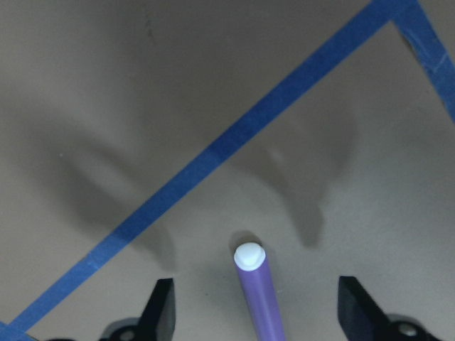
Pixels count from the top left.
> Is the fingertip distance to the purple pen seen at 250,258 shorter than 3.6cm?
yes
